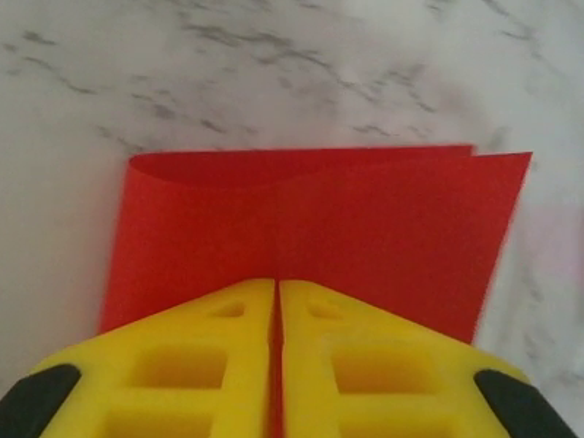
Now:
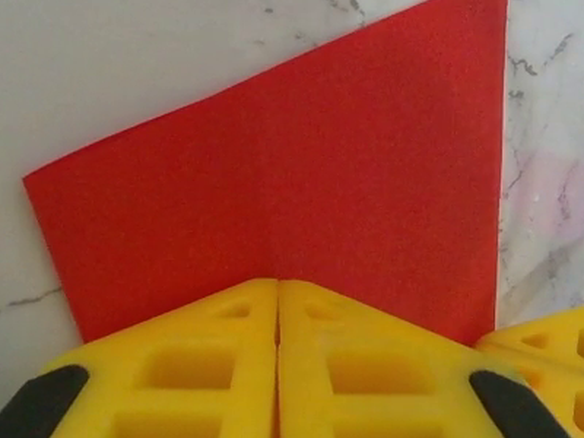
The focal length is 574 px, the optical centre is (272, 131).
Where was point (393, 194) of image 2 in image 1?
hidden
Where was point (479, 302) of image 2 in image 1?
hidden
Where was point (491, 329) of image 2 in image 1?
hidden
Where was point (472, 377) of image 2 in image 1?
on the gripper
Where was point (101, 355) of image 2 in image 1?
on the gripper
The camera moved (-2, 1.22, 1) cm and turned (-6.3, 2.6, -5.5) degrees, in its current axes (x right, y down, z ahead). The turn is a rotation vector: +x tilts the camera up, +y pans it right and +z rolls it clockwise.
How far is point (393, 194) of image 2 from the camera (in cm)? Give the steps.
In image 1: hidden, so can't triangulate
Estimated depth ≈ 10.7 cm
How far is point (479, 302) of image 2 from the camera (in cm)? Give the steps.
In image 1: hidden, so can't triangulate
Estimated depth ≈ 14.2 cm
